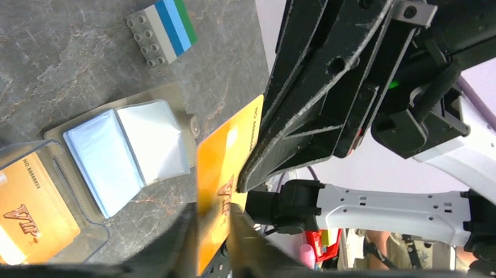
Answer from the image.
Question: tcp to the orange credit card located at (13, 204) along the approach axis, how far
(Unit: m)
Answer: 0.042 metres

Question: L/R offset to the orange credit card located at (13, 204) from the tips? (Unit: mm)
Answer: left by 148 millimetres

